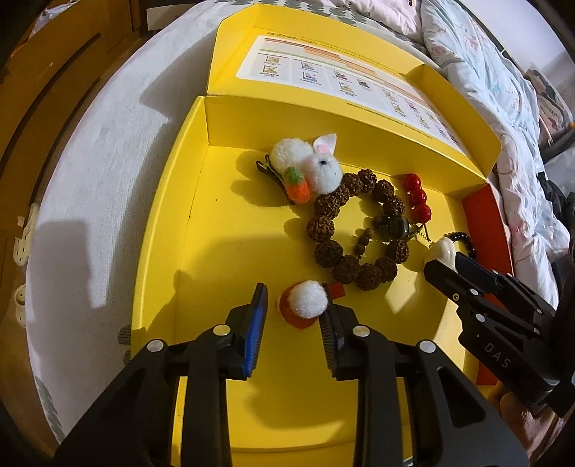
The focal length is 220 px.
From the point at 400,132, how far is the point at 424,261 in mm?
117

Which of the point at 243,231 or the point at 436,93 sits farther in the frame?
the point at 436,93

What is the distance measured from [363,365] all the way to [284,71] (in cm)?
21.8

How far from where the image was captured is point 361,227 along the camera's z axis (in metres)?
0.178

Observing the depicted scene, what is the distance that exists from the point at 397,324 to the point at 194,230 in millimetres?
174

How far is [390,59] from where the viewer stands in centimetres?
27.6

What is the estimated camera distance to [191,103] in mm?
167

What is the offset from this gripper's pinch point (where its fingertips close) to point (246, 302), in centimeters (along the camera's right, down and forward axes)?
(-2.8, 1.1, 1.0)

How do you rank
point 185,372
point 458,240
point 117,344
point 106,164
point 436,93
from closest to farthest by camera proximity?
point 185,372 → point 117,344 → point 106,164 → point 458,240 → point 436,93

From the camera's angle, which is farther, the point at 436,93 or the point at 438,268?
the point at 436,93

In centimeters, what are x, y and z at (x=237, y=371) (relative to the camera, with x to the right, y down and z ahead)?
(-1.8, 4.7, 6.4)

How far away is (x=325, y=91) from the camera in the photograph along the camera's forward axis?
0.160 m

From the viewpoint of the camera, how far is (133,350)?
7.2 centimetres

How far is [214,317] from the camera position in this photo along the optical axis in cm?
13.2

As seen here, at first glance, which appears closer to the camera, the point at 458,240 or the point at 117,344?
the point at 117,344

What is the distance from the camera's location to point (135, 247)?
0.127 meters

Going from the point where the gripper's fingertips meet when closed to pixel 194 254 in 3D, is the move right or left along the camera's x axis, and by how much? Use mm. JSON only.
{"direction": "left", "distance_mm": 64}

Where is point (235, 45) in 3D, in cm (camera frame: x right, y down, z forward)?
(-5.4, -19.2, 16.1)

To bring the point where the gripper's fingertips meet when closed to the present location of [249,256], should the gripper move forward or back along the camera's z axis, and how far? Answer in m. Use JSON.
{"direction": "forward", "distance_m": 0.021}

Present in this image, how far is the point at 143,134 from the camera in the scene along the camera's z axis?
15.0 cm

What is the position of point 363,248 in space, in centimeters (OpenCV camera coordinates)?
(5.8, 1.1, 16.5)

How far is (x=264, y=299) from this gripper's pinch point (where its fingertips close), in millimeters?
25

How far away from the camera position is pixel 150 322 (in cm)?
8.7

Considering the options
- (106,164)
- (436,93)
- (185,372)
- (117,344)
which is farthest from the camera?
(436,93)

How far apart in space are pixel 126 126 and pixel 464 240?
1.257ft

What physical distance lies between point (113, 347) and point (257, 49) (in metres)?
0.307

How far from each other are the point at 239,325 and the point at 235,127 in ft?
0.475
